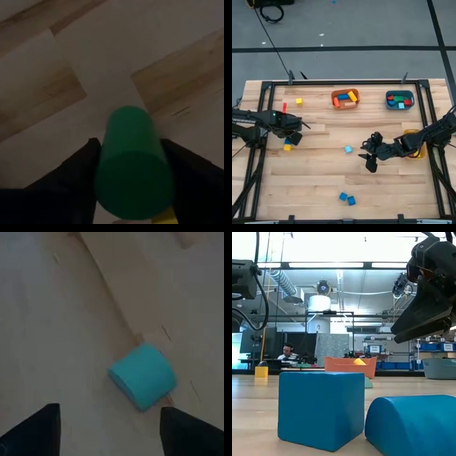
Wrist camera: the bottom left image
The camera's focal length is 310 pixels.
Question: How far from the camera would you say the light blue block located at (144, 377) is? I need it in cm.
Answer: 18.6

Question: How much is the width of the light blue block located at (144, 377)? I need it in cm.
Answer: 3.3

